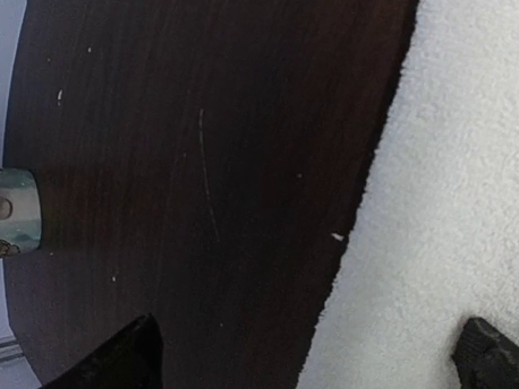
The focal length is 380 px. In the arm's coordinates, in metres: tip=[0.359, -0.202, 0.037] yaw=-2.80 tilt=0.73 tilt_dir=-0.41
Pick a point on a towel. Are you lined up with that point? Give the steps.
Towel: at (509, 212)
Where the gripper would land if lowered straight down: (354, 314)
Error right in the picture ≈ 0.046 m
Error up in the picture ≈ 0.037 m
Picture right, in the arm's axes = (cos(yaw), sin(yaw)) = (cos(-2.80), sin(-2.80)) = (-0.942, -0.335)
Picture up, in the arm's axes = (-sin(yaw), cos(yaw)) = (0.335, -0.942)
Move = error right * picture right + error up * picture up = 0.046 * (-0.942, -0.335) + 0.037 * (0.335, -0.942) = (-0.031, -0.050) m
Target = tip + move = (0.359, -0.202) + (-0.031, -0.050) = (0.328, -0.252) m
Distance to move = sqrt((-0.031)^2 + (-0.050)^2) = 0.059 m
Lined up (within 0.02 m)? 0.059 >= 0.02, so no
